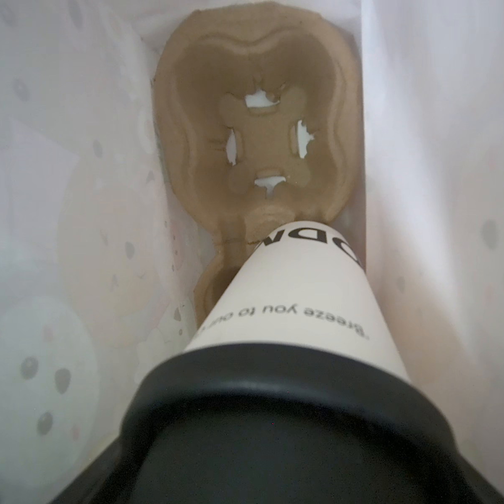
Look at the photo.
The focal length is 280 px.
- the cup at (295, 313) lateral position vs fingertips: 0.3 cm right
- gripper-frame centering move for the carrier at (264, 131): 1.2 cm left, 7.8 cm up
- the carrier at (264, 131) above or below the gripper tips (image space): above
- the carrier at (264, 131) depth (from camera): 17.9 cm
